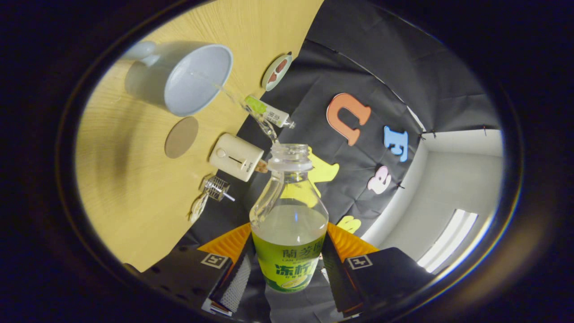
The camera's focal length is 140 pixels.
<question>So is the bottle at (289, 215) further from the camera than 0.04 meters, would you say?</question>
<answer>Yes.</answer>
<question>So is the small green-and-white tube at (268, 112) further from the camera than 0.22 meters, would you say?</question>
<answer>Yes.</answer>
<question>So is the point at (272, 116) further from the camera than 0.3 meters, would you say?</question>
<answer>Yes.</answer>
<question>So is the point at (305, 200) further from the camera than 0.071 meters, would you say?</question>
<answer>Yes.</answer>
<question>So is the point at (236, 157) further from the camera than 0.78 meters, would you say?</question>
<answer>No.</answer>
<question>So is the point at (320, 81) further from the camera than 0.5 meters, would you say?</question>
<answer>Yes.</answer>
